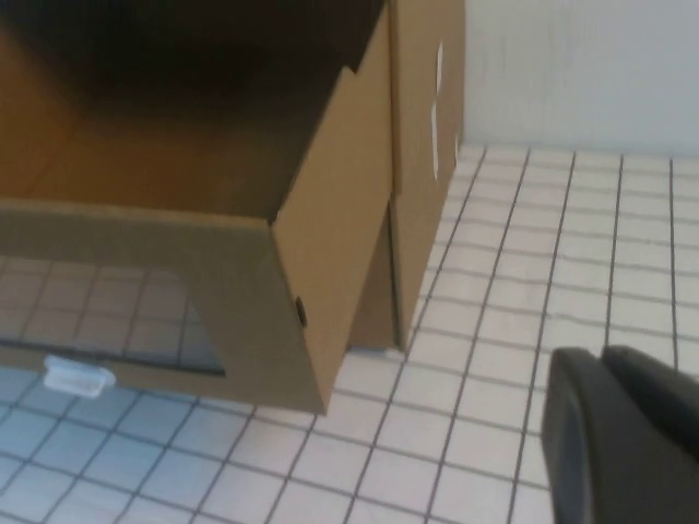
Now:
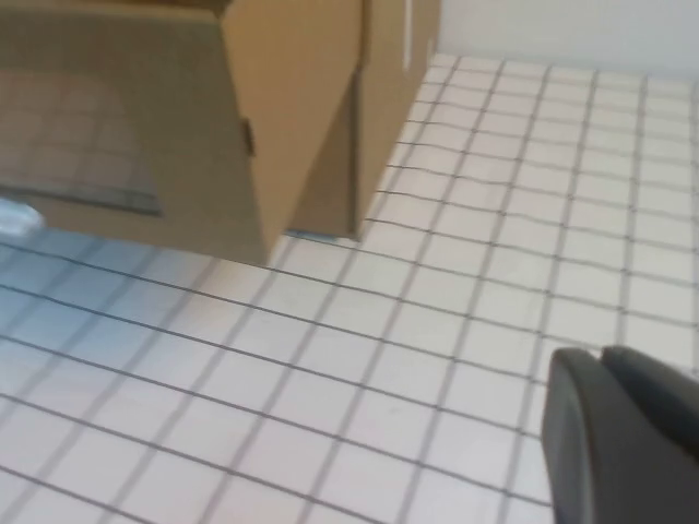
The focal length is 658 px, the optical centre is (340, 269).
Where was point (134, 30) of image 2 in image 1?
[198, 239]
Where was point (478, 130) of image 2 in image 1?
[511, 225]
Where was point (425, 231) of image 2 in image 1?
[470, 339]
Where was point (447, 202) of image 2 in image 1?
[488, 305]
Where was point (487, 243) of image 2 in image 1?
[534, 349]
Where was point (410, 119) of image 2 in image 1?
[443, 218]
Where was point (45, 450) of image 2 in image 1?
out of view
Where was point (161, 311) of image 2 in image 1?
[226, 442]
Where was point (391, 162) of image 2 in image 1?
[429, 264]
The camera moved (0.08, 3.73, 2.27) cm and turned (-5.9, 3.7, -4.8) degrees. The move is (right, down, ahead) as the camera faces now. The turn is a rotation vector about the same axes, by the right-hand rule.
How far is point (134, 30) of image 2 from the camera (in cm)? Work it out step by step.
Match in image 1: (198, 239)
Lens distortion: small
Corrected for the turn = (198, 239) rotated by (5.9, -3.7, 4.8) degrees = (157, 156)
Parallax in y = 156 − 30 = 126 px
Pixels from centre = 156 − 269 = -113 px
Depth = (focal length × move down − pixels from centre × move ahead) / parallax = (658 × 3.73 − (-113) × 2.27) / 126 = (2454.34 − (-256.51)) / 126 = 2710.85 / 126 = 21.5 cm
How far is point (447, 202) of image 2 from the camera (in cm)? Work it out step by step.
Match in image 1: (488, 305)
Lens distortion: small
Corrected for the turn = (488, 305) rotated by (5.9, -3.7, 4.8) degrees = (443, 248)
Parallax in y = 248 − 202 = 46 px
Pixels from centre = 248 − 269 = -21 px
Depth = (focal length × move down − pixels from centre × move ahead) / parallax = (658 × 3.73 − (-21) × 2.27) / 46 = (2454.34 − (-47.67)) / 46 = 2502.01 / 46 = 54.4 cm
